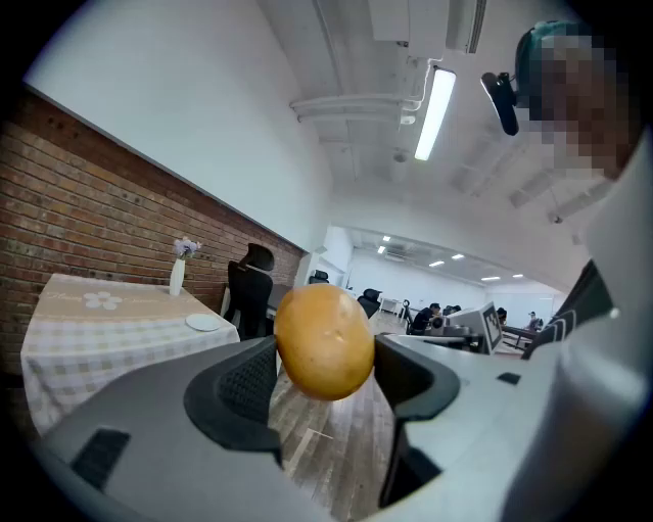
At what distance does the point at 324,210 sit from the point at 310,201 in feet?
2.327

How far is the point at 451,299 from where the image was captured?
191.00 inches

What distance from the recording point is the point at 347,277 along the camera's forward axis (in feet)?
18.827

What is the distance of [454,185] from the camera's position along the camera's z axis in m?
2.337

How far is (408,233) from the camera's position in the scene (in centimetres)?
267.0

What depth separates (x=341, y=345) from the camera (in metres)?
0.074

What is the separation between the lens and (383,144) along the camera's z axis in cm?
192.4

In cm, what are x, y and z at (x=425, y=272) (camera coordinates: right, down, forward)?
(366.5, 41.6, 513.3)

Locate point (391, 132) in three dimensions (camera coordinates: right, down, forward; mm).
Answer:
(887, -1757, 1647)

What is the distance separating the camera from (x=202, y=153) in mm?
732

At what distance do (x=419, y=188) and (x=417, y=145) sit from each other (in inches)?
58.79

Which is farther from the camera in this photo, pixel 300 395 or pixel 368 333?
pixel 300 395

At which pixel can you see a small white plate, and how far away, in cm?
[204,323], 55.1 cm

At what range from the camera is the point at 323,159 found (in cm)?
242.4

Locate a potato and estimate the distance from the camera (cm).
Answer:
(325, 339), 7.5 cm

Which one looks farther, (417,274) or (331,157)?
(417,274)

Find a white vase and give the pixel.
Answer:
(178, 274)

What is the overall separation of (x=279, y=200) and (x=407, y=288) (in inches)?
207.35

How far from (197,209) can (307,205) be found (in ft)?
5.363

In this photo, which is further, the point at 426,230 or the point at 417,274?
the point at 417,274
